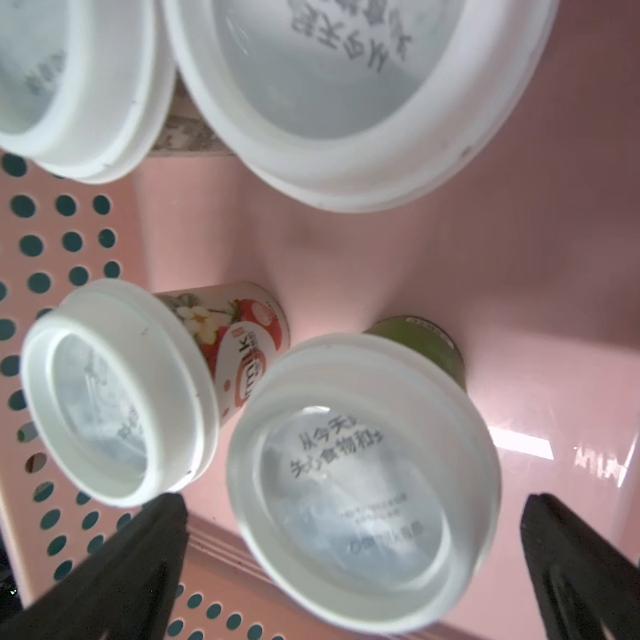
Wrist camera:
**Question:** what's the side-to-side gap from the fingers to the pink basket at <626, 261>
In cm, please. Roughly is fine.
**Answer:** Roughly 9 centimetres to the right for the pink basket at <626, 261>.

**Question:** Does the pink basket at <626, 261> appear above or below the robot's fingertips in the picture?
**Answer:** The pink basket at <626, 261> appears above the robot's fingertips in the picture.

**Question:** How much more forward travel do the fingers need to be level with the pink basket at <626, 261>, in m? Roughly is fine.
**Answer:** The pink basket at <626, 261>: 0.05 metres.

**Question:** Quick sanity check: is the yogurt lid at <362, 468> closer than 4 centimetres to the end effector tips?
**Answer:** yes

